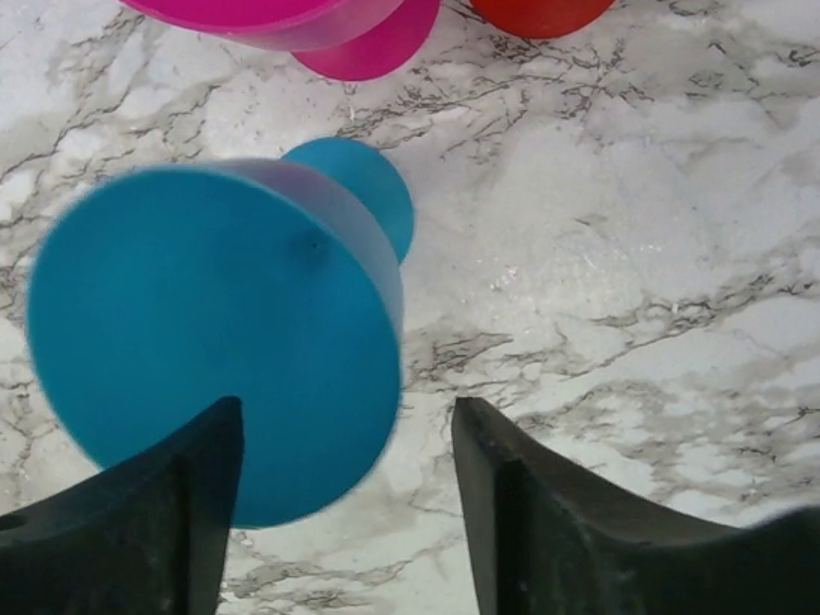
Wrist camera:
Question: Edge to edge, how wide is the blue bowl?
a: 4.4 cm
b: 1.3 cm
c: 2.4 cm
d: 8.1 cm
Answer: d

Question: Estimate how far from the lens the blue bowl is.
a: 33.7 cm
b: 15.4 cm
Answer: b

